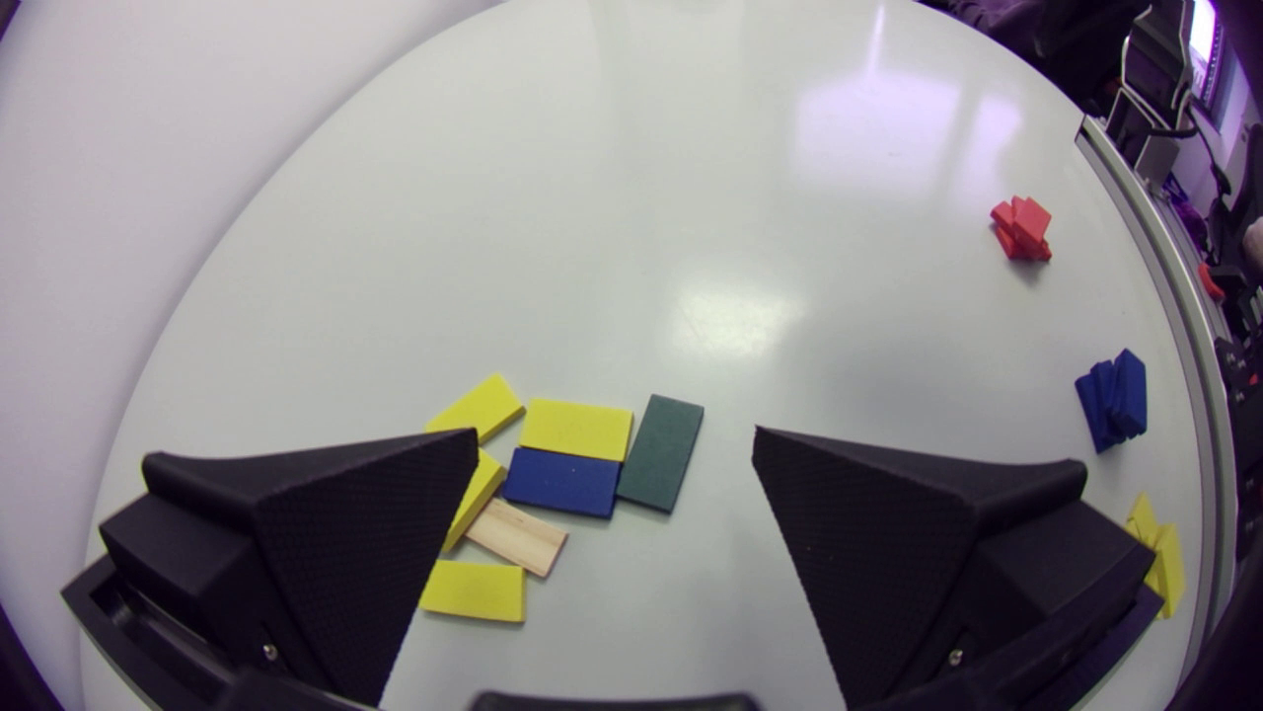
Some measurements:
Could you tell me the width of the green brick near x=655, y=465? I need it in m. 0.021 metres
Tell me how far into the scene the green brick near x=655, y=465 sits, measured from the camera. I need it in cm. 15.5 centimetres
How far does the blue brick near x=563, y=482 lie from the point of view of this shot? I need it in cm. 15.6 centimetres
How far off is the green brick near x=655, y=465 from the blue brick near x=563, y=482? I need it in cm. 3.4 centimetres
